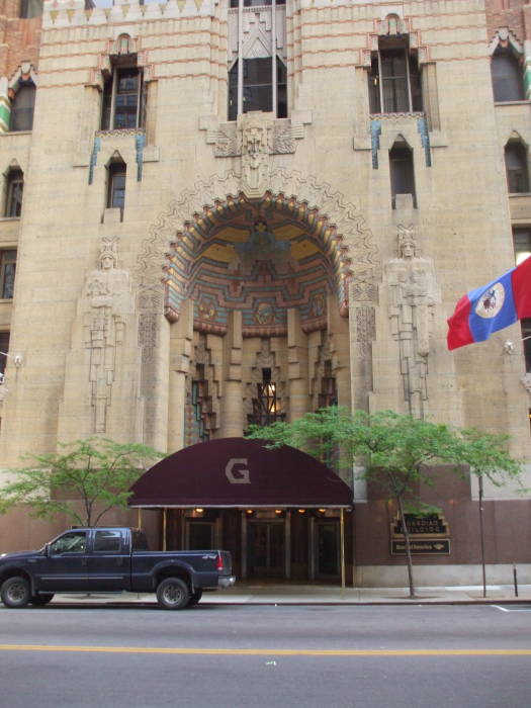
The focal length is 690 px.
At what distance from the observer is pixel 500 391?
2464cm

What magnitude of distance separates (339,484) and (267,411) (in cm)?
1032

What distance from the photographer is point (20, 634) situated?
35.9ft

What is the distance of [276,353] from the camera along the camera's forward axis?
1220 inches

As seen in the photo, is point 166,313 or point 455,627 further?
point 166,313

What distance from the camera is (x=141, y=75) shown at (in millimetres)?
30922

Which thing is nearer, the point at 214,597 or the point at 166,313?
the point at 214,597

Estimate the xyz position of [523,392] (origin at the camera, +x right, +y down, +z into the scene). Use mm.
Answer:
(9212, 1391, 24547)

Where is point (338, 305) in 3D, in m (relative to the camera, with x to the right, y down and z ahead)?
(2.97, -1.96, 28.02)

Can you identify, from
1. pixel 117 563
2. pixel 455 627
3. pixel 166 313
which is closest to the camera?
pixel 455 627

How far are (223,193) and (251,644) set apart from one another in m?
20.8

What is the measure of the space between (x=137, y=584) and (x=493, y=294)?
1333 centimetres

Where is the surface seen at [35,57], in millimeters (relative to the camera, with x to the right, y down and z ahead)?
(-10476, -13546, 31359)

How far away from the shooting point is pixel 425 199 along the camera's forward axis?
1062 inches

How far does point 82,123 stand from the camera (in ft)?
97.4

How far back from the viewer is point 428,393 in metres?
24.5

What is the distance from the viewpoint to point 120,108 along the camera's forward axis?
3130cm

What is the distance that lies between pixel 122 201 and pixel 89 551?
17.5 m

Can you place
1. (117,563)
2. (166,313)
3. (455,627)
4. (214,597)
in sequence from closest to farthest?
(455,627) → (117,563) → (214,597) → (166,313)

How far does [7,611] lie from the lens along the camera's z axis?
15.0 metres

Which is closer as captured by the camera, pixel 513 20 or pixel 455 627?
pixel 455 627

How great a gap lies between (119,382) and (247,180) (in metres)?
9.51

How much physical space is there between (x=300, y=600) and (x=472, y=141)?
62.0 feet
